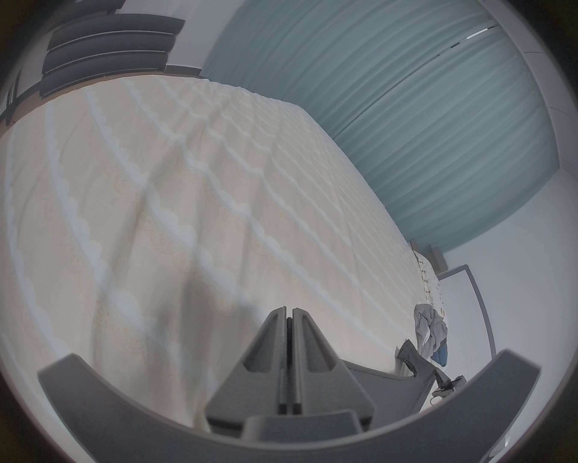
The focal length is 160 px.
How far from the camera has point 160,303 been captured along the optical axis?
0.312ft

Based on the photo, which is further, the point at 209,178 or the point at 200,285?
the point at 209,178

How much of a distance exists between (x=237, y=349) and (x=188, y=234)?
114 mm

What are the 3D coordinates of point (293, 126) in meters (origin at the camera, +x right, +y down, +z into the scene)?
(0.019, -0.400, 0.525)

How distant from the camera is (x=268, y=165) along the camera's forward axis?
0.278 meters

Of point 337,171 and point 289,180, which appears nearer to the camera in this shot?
point 289,180

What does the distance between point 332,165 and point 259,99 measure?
1.228 feet

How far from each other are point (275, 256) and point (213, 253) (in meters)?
0.076

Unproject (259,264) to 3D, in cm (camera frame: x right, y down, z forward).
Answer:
(-3.2, 3.7, 17.3)

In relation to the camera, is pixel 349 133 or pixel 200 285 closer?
pixel 200 285

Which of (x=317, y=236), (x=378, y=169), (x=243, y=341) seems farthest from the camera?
(x=378, y=169)

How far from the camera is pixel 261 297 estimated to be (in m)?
0.155

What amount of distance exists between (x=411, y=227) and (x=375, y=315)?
1.491 meters

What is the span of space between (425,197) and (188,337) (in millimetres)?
1691

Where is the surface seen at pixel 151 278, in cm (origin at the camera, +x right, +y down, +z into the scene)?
(-11.0, 3.8, 9.8)

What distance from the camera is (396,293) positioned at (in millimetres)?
435

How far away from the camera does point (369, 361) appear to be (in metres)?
0.211

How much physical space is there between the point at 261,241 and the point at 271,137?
0.943 feet

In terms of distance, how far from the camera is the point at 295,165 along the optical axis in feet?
1.144

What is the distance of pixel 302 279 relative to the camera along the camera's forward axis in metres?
0.204

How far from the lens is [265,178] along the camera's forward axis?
0.252 meters

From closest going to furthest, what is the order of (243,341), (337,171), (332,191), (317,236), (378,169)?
(243,341) → (317,236) → (332,191) → (337,171) → (378,169)

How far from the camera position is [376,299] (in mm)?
321
